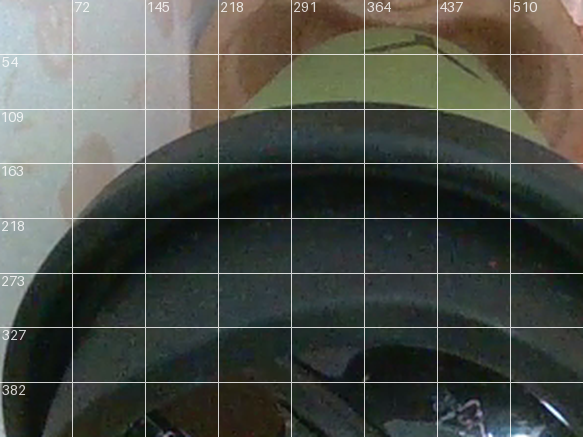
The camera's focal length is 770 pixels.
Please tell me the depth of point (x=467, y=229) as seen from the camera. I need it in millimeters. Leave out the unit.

76

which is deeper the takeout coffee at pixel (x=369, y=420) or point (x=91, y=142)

point (x=91, y=142)

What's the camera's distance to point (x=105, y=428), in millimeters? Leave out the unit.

74

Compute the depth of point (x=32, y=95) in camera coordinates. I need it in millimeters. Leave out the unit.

123

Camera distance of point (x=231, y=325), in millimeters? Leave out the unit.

68

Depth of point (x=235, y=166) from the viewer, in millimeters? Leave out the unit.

79

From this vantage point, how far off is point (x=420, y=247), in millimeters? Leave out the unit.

72

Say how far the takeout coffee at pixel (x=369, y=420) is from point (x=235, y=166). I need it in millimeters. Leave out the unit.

29

